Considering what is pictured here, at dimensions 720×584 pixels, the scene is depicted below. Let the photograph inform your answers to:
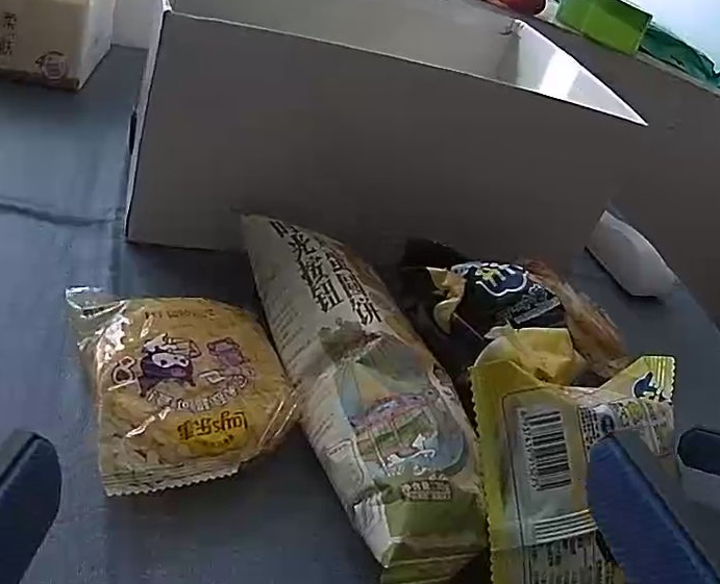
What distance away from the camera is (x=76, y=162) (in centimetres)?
33.9

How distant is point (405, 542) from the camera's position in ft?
0.580

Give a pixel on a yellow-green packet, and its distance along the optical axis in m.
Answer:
(560, 466), 0.199 m

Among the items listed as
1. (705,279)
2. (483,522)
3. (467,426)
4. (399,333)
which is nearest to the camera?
(483,522)

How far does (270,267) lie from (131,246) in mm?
77

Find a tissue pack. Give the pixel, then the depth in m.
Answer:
(23, 18), 0.360 m

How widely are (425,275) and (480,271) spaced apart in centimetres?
3.0

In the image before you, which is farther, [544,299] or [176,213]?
[176,213]

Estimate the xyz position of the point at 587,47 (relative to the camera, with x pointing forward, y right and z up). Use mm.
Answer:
(600, 238, 249)

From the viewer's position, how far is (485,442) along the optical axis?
0.208 metres

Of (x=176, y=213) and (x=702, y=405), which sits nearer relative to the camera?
(x=176, y=213)

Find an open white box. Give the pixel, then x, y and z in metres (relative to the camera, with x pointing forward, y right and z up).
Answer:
[370,133], at (0.296, 0.005, 0.074)

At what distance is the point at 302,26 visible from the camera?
0.445 meters

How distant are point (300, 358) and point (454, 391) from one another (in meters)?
0.061

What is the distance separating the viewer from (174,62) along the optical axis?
0.248 meters

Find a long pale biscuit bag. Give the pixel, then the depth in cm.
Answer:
(370, 404), 22.0 cm

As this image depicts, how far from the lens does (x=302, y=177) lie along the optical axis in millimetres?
303

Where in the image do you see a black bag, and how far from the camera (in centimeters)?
[486, 300], 26.1 centimeters

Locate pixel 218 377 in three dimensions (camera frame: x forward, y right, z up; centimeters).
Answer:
(23.0, -5.2, -3.2)

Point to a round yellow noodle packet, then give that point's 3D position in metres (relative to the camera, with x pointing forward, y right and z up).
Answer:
[184, 394], at (0.219, -0.061, -0.037)

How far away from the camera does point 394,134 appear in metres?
0.299

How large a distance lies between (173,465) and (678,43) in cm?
78.4

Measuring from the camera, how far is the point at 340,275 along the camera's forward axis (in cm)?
26.3
